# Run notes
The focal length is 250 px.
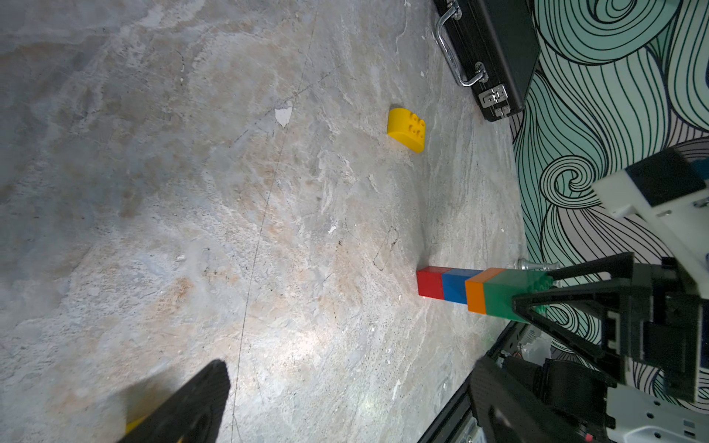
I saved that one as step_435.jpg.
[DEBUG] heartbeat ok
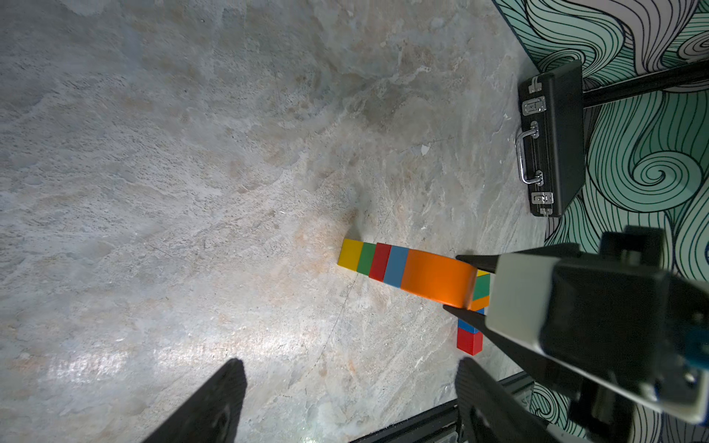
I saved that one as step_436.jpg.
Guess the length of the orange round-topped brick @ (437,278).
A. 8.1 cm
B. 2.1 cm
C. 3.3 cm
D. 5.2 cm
D
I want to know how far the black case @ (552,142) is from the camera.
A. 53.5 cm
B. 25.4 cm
A
